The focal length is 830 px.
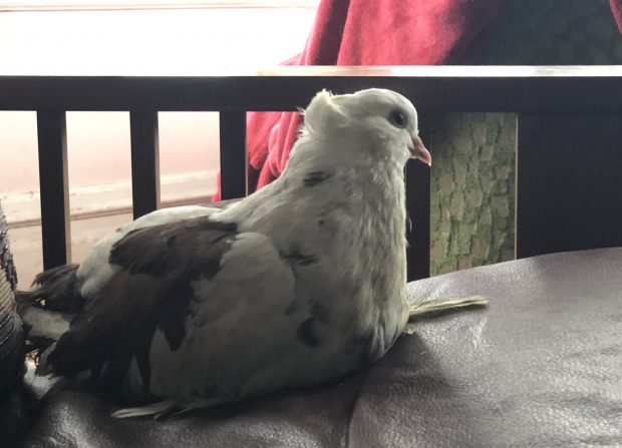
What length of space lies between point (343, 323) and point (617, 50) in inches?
24.7

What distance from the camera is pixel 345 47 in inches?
42.0

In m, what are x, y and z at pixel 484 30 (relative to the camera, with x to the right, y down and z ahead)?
(0.20, -0.22, 0.95)

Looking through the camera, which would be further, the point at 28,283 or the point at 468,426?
the point at 28,283

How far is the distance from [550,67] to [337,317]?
0.43 metres

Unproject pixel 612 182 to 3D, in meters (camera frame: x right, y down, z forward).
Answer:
(0.28, -0.04, 0.77)

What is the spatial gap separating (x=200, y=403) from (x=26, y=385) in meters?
0.15

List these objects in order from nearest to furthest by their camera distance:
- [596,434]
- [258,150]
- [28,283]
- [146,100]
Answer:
[596,434], [146,100], [258,150], [28,283]

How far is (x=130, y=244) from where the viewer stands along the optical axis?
1.73ft

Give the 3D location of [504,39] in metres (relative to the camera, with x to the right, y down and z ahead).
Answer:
(0.23, -0.22, 0.98)

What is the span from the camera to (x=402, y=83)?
724 millimetres

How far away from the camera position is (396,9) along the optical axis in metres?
1.04

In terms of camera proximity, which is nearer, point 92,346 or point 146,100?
point 92,346

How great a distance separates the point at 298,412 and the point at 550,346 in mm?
191

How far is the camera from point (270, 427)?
1.61ft

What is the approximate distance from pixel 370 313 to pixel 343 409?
6cm

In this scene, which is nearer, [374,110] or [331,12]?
[374,110]

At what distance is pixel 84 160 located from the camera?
65.2 inches

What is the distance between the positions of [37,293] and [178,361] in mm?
154

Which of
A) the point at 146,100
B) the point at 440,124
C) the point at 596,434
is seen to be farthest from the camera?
the point at 440,124

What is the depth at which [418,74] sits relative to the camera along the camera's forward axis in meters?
0.73

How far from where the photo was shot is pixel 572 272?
2.29 ft

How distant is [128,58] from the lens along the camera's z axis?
1638mm
